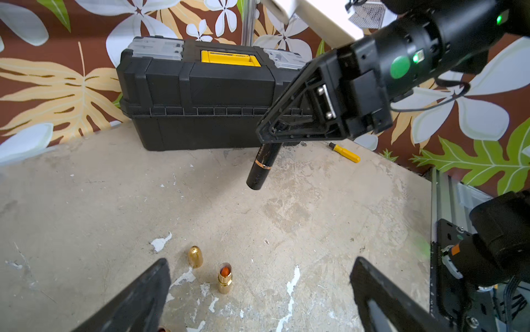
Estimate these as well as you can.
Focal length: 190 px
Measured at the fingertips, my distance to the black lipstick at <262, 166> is 5 in.
